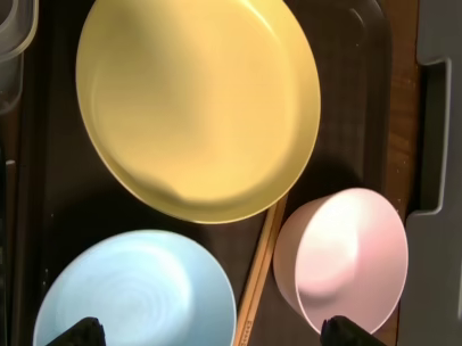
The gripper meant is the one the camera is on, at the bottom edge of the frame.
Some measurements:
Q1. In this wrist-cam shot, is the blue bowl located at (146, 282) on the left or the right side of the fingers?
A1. Left

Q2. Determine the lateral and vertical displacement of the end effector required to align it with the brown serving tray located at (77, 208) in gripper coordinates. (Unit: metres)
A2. 0.086 m left; 0.035 m down

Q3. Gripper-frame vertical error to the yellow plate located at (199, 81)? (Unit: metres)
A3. 0.035 m up

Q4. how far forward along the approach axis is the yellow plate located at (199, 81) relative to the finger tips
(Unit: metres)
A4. Approximately 0.213 m

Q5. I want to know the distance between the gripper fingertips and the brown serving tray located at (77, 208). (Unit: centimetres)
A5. Approximately 17.1 cm

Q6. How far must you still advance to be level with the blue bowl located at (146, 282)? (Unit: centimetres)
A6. Approximately 13.8 cm

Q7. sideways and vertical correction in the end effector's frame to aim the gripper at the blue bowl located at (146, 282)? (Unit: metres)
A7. 0.045 m left; 0.090 m down

